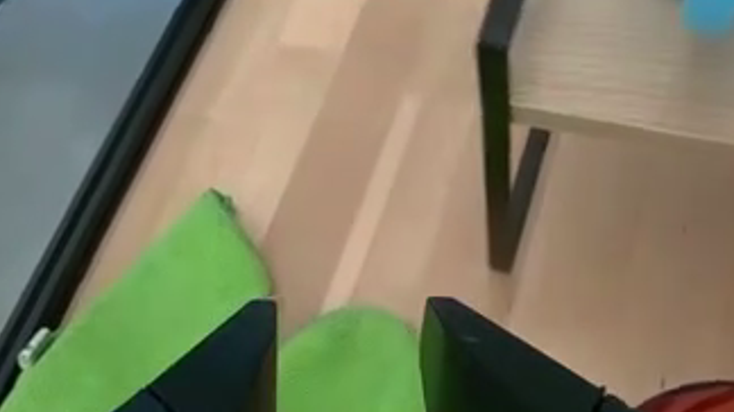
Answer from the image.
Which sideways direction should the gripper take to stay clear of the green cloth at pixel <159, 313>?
right

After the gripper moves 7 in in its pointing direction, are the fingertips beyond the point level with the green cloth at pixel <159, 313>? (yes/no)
no

